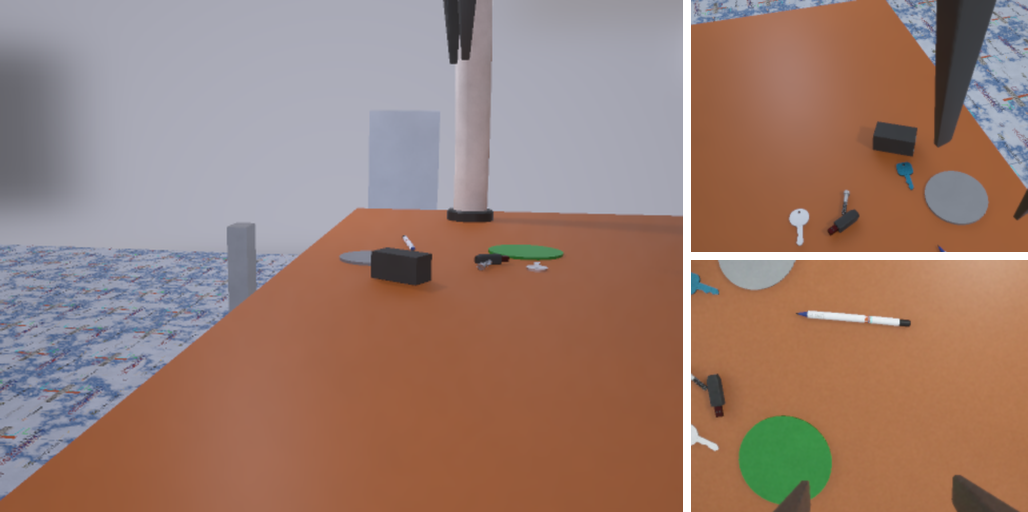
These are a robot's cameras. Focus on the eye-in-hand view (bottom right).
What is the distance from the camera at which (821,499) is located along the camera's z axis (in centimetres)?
42.2

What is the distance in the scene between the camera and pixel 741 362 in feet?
1.304

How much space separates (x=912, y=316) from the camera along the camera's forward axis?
396mm

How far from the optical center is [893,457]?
0.417m

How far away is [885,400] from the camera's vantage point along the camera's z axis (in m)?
0.408

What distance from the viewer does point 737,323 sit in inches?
15.41
